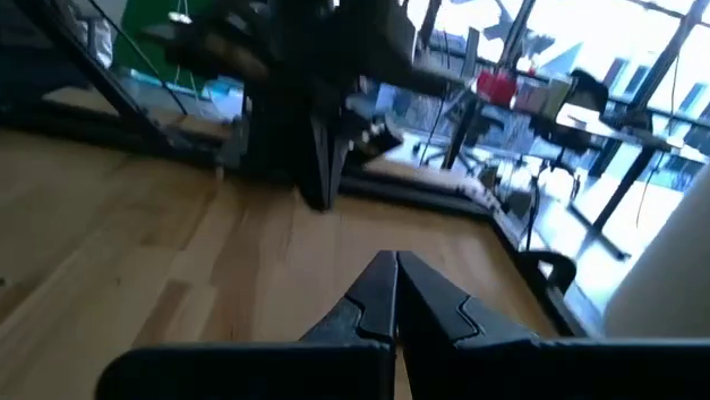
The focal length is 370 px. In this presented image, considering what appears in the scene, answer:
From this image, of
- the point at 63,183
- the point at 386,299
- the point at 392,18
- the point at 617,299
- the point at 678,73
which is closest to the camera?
the point at 386,299

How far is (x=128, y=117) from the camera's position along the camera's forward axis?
1.562 ft

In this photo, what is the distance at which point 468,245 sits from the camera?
524 mm

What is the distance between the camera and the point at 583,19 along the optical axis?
2.863 meters

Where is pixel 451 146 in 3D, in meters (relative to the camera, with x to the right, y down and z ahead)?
(0.671, -0.369, 2.555)

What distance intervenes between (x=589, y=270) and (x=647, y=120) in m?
0.979

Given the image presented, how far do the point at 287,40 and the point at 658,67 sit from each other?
3452 millimetres

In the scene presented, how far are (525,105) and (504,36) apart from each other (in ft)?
3.606

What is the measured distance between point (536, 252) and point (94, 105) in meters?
0.676

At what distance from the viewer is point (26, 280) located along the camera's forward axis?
0.982 ft

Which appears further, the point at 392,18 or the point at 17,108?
the point at 17,108

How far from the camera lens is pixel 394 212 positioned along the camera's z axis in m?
0.552

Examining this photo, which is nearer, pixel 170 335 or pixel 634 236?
pixel 170 335

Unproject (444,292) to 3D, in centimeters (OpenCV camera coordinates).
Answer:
(1.9, 2.0, 7.7)

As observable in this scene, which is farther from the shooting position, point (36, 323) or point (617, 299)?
point (36, 323)

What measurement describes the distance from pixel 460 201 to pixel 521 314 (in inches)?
9.08

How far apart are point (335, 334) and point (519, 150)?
11.098 ft

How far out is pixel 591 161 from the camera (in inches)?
117.46

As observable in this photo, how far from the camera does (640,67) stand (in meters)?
2.876

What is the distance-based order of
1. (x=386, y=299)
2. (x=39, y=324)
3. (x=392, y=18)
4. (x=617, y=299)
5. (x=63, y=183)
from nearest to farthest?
(x=386, y=299)
(x=617, y=299)
(x=392, y=18)
(x=39, y=324)
(x=63, y=183)

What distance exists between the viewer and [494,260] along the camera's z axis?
0.505 metres

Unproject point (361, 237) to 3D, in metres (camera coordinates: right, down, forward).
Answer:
(0.009, 0.048, 0.473)

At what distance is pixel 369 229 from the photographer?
494 mm
